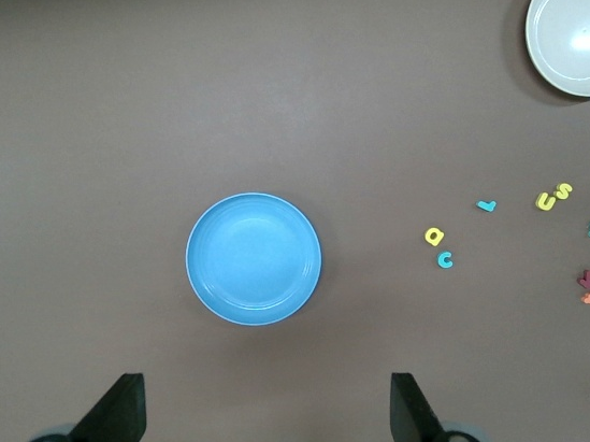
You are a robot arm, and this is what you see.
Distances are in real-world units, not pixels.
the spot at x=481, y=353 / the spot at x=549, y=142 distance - 13.5 inches.
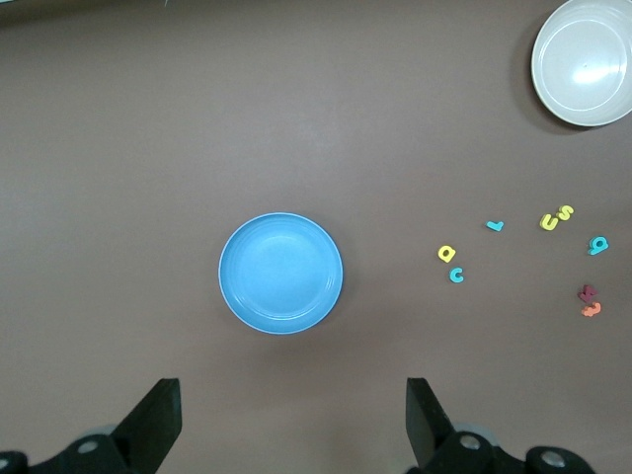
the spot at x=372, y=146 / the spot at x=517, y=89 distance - 9.9 inches.
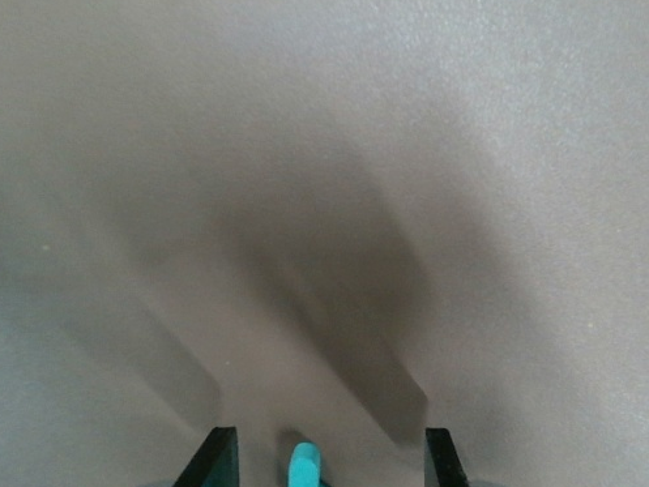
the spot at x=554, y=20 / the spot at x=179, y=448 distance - 6.6 inches.
